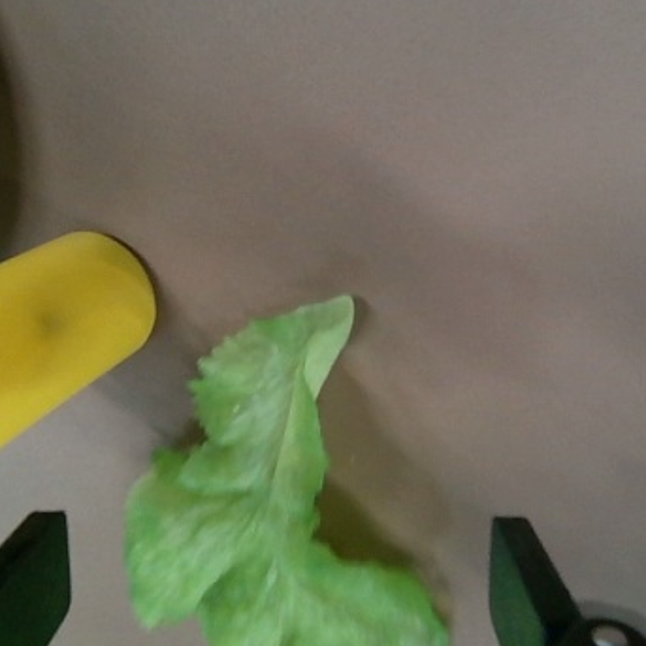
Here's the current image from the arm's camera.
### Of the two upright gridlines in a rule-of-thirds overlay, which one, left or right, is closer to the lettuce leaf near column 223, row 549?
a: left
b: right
a

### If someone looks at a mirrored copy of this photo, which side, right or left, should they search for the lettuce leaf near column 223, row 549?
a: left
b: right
b

